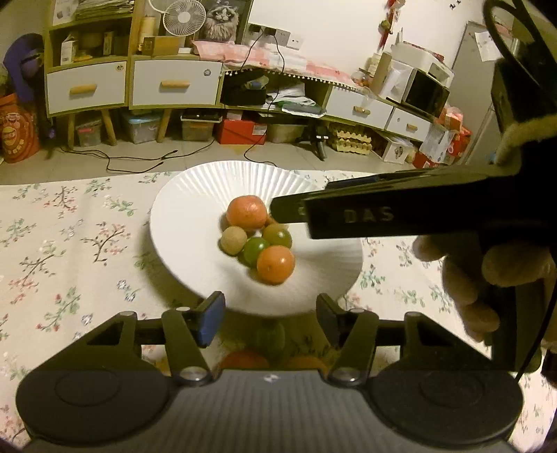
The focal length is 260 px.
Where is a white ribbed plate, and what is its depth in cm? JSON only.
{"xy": [188, 223], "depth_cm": 24.3}
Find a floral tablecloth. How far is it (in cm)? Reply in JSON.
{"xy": [63, 244], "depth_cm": 20.6}
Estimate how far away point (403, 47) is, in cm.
112.5
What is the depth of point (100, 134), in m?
0.927
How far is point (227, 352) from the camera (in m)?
0.186
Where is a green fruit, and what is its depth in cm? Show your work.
Pixel: (254, 250)
Edges: (245, 264), (261, 237)
Size in the image = √((261 - 245)² + (264 - 237)²) = 31 px
Real size ≈ 2.9 cm
Depth = focal length × real size / size in the image = 260 × 2.9 / 31 = 24.3 cm
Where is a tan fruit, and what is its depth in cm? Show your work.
Pixel: (234, 239)
Edges: (226, 253), (239, 227)
Size in the image = √((239 - 226)² + (253 - 227)²) = 29 px
Real size ≈ 2.8 cm
Depth = focal length × real size / size in the image = 260 × 2.8 / 29 = 25.1 cm
